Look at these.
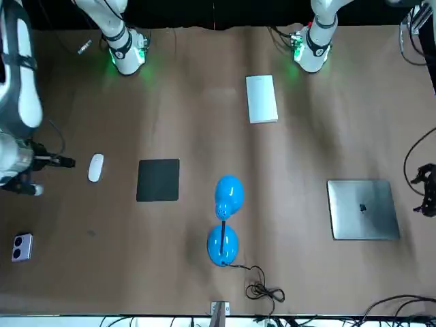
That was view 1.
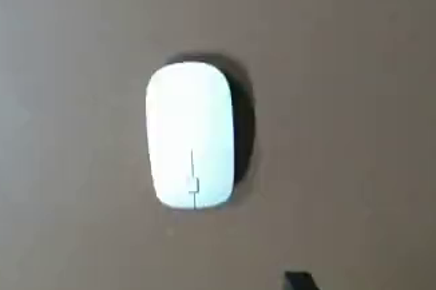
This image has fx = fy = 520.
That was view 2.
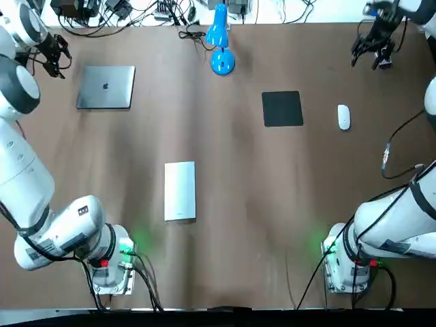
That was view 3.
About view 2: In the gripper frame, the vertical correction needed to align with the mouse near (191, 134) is 0.5 centimeters up.
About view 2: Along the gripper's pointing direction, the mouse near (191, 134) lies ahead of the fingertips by 20.7 centimeters.
